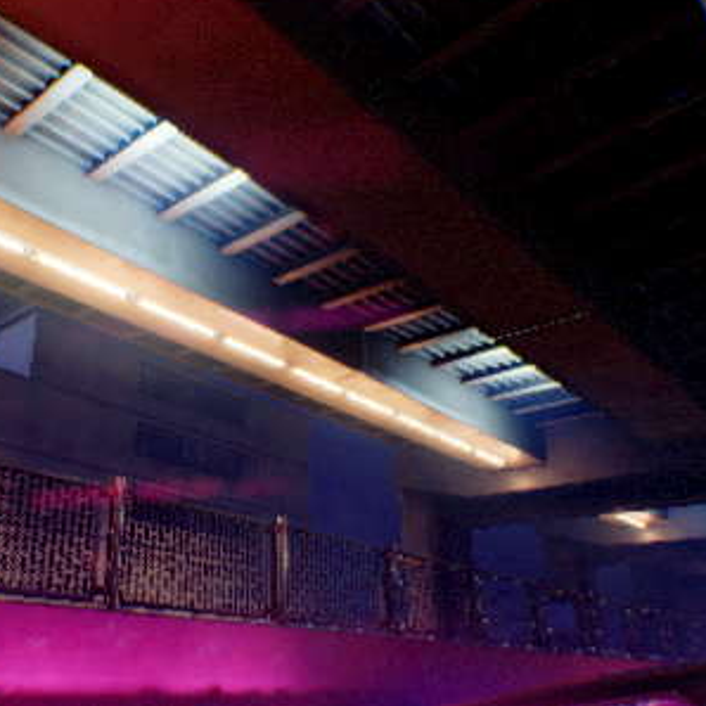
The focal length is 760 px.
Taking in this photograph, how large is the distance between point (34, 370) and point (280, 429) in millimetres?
16104

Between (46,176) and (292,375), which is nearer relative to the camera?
(46,176)

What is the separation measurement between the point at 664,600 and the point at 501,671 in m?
45.3

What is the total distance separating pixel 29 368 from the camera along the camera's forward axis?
29569 millimetres

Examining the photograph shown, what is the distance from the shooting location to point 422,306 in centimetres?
1942

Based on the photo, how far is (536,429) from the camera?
28.5 metres

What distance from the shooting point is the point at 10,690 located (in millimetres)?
5148

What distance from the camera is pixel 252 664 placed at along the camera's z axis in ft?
24.2

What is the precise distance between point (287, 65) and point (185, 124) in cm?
172

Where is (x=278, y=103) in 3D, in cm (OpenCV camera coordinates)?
(-110, -330, 1045)

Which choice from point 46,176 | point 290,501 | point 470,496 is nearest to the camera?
point 46,176

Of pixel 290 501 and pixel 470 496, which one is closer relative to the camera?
pixel 470 496

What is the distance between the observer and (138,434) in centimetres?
3446

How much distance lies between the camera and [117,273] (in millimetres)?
14230

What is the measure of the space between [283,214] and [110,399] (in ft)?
66.2

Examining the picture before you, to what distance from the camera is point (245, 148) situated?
442 inches

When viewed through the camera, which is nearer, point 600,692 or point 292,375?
point 600,692

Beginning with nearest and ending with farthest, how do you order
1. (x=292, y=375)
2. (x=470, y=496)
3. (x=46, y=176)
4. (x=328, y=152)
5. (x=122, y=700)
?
1. (x=122, y=700)
2. (x=328, y=152)
3. (x=46, y=176)
4. (x=292, y=375)
5. (x=470, y=496)

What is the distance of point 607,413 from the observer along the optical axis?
23400mm

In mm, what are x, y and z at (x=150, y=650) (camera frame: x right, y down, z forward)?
(-1815, 2661, 6355)

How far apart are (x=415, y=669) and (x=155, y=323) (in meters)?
9.57

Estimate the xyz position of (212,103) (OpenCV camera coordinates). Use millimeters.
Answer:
(-1970, -3320, 10299)

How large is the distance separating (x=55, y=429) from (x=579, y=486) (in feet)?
65.8
